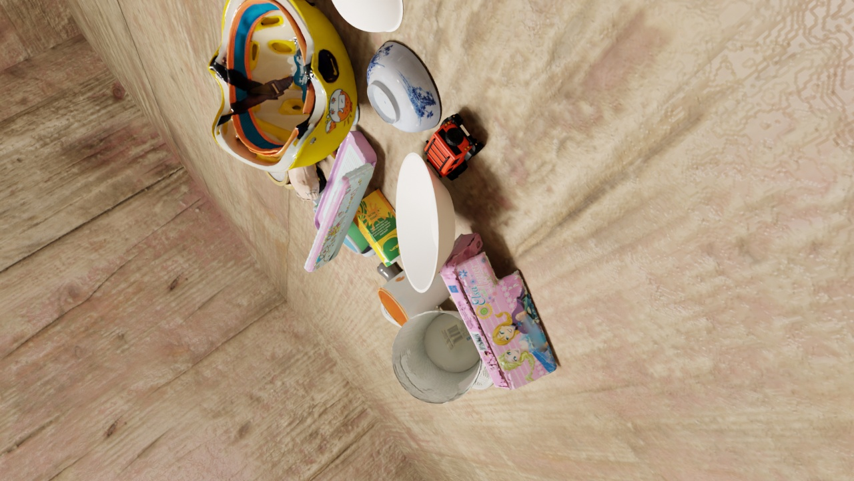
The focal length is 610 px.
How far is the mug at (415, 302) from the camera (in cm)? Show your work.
Edges: (381, 310), (442, 279)
True span ≈ 11.1 cm
Apparent span = √((442 − 381)² + (310 − 279)²) = 68 px
Distance = focal length × true span / apparent span = 610 × 11.1 / 68 = 99.6 cm
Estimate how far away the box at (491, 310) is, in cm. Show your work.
Edges: (460, 235), (532, 381)
True span ≈ 22.1 cm
Apparent span = √((532 − 460)² + (381 − 235)²) = 163 px
Distance = focal length × true span / apparent span = 610 × 22.1 / 163 = 82.7 cm
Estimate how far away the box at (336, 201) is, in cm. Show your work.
Edges: (362, 133), (308, 272)
True span ≈ 23.3 cm
Apparent span = √((362 − 308)² + (272 − 133)²) = 149 px
Distance = focal length × true span / apparent span = 610 × 23.3 / 149 = 95.4 cm
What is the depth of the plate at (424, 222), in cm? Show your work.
Edges: (413, 153), (425, 292)
True span ≈ 17.6 cm
Apparent span = √((425 − 413)² + (292 − 153)²) = 140 px
Distance = focal length × true span / apparent span = 610 × 17.6 / 140 = 76.7 cm
